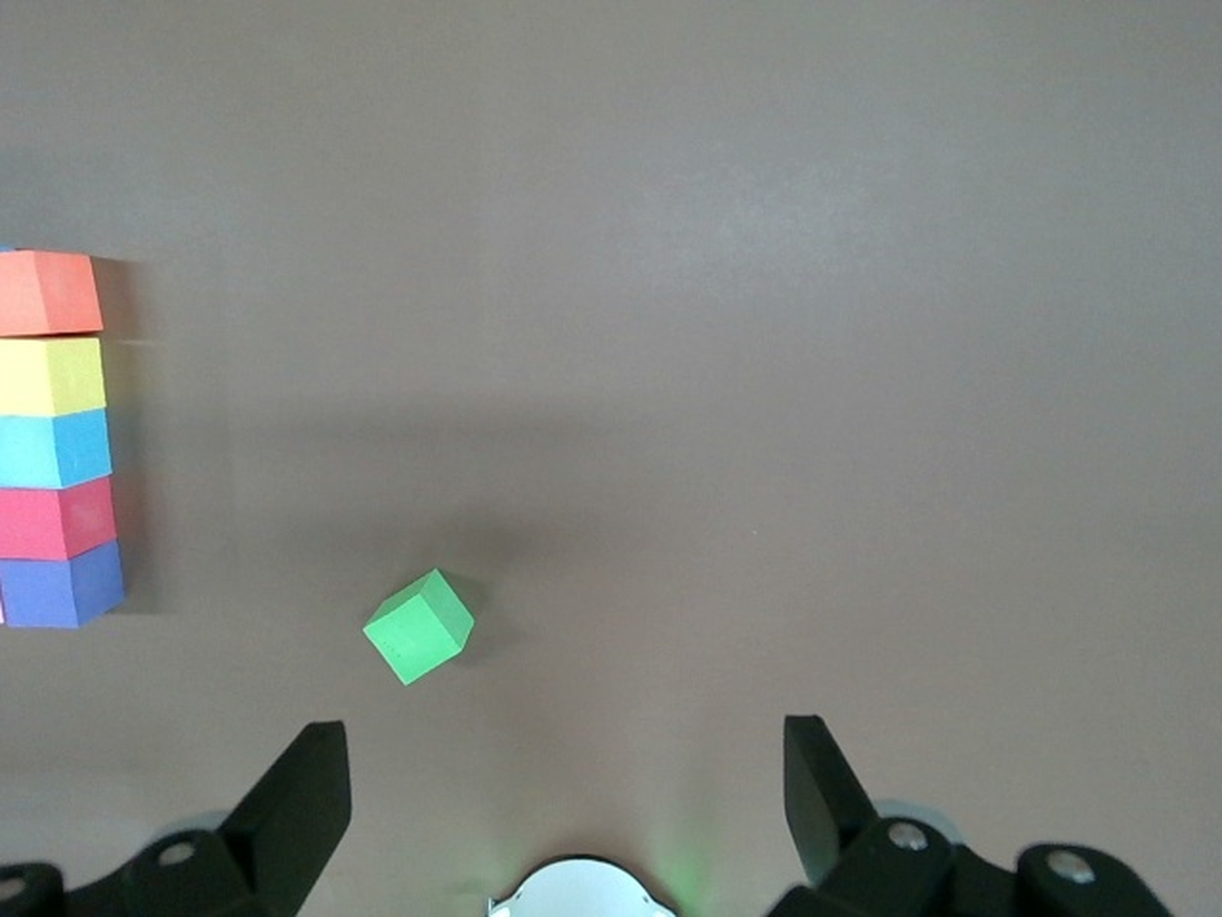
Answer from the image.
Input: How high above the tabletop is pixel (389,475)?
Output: 0 mm
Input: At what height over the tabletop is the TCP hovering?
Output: 478 mm
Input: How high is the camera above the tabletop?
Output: 625 mm
